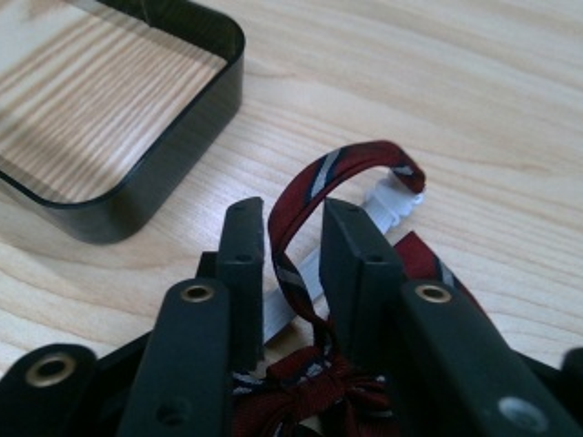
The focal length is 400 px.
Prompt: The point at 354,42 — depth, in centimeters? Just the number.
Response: 19.6

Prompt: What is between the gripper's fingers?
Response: The neck strap of a striped bow tie is between the gripper's fingers.

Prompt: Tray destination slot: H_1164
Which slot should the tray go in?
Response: The tray should go in slot H_1164.

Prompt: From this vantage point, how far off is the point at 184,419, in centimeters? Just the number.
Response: 4.6

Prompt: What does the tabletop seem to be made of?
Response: It seems to be made of wood or a wood-look material.

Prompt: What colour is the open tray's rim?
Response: Black or very dark green

